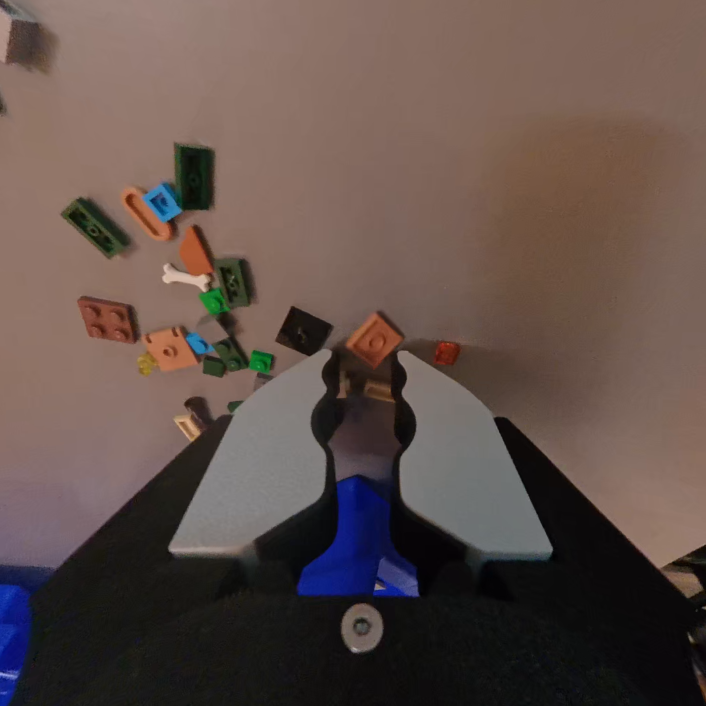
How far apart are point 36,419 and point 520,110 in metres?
0.228

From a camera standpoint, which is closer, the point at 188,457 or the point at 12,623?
the point at 188,457

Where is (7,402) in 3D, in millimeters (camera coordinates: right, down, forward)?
(-155, 23, 168)

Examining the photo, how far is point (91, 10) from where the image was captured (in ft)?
0.295

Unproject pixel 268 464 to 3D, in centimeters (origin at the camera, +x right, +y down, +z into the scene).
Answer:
(-1.8, 2.5, 7.8)

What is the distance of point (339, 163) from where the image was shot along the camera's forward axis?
10.6 centimetres

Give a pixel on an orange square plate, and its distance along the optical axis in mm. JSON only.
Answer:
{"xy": [374, 340], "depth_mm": 139}

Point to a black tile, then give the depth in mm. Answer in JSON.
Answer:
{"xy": [304, 330], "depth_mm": 136}

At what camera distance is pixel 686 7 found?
8.4cm

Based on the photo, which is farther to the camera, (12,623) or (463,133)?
(12,623)

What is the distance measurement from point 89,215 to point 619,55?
0.146 m

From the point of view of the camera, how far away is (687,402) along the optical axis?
15.4cm

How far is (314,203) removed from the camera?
11.2cm

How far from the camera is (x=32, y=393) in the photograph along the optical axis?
0.164 meters

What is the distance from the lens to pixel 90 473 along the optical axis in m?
0.200

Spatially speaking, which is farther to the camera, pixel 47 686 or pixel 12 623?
pixel 12 623

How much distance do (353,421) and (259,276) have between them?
7.9 centimetres

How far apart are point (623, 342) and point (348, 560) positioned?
0.475ft

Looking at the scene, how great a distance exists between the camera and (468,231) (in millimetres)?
115
